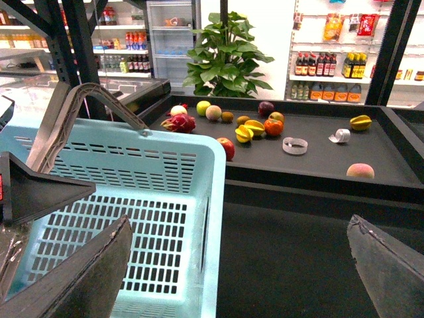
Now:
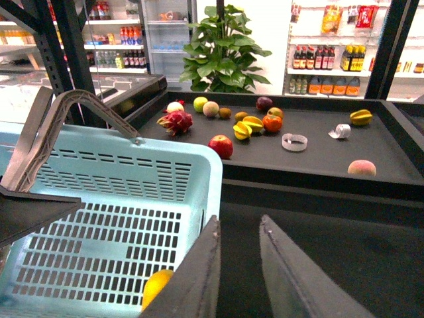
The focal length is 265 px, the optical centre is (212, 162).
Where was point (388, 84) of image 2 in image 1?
[388, 91]
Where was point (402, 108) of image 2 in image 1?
[401, 115]
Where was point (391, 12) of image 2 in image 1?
[391, 20]
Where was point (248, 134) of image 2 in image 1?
[249, 137]
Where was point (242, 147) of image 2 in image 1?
[243, 150]
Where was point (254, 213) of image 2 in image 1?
[255, 213]
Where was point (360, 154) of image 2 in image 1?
[359, 158]
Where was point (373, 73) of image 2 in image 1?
[373, 80]
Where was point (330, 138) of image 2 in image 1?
[330, 142]
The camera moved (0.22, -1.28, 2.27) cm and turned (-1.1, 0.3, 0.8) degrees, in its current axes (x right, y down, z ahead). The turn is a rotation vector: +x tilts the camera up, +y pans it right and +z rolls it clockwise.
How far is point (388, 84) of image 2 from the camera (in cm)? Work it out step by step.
Same point in image 1: (388, 91)
Lens distortion: small
With the camera's turn undone = (388, 91) rotated by (1.1, -0.3, -0.8) degrees = (386, 83)
Parallax in x = 386 - 388 = -2 px, too small to triangulate
Depth by eye ~ 153.3 cm
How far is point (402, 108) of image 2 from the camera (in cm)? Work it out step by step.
Same point in image 1: (401, 115)
Lens distortion: small
With the camera's turn undone = (401, 115) rotated by (1.1, -0.3, -0.8) degrees = (399, 107)
Parallax in x = 399 - 402 = -3 px, too small to triangulate
Depth by eye ~ 134.4 cm
